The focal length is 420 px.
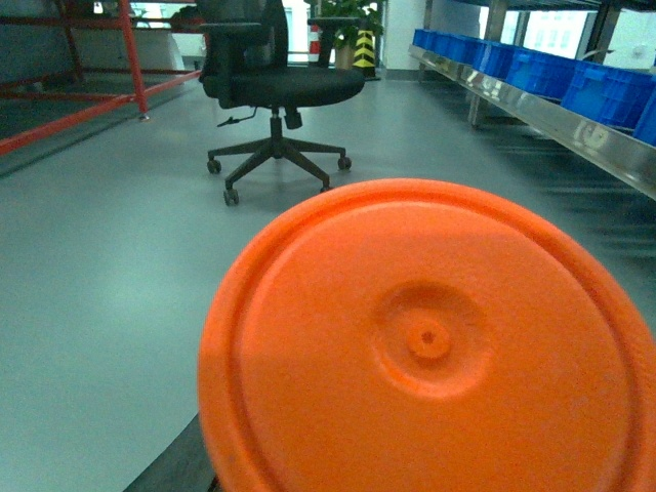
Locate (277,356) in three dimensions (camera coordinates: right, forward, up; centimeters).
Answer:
(-1.1, 7.5, -1.8)

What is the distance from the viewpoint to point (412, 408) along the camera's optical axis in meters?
0.07

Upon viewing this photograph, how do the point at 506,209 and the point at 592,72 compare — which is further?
the point at 592,72

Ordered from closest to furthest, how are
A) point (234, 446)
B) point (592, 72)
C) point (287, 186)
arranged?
point (234, 446), point (592, 72), point (287, 186)

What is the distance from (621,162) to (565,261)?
1268 millimetres

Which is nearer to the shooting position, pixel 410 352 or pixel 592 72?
pixel 410 352

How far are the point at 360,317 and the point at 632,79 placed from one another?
4.808 feet

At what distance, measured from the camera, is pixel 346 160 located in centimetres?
193.0

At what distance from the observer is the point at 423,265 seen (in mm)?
79

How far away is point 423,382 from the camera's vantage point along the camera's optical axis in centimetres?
7.4

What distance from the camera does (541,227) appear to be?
7.9cm

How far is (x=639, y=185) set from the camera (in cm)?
103.0

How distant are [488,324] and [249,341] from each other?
0.145ft

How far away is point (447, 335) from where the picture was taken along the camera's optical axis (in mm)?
76

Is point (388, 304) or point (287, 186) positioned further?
point (287, 186)

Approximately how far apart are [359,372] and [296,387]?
11 millimetres

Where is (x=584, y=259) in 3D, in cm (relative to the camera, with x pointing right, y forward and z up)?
(4.7, 7.8, -0.1)

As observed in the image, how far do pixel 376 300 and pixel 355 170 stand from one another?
192.1 centimetres

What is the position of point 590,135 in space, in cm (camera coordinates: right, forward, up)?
(76.3, 121.9, 35.6)

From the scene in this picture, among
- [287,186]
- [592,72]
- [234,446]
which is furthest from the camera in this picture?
[287,186]

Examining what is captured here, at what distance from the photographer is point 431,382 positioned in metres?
0.07

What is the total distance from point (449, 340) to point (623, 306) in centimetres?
3.3

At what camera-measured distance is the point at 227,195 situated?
1.57 metres
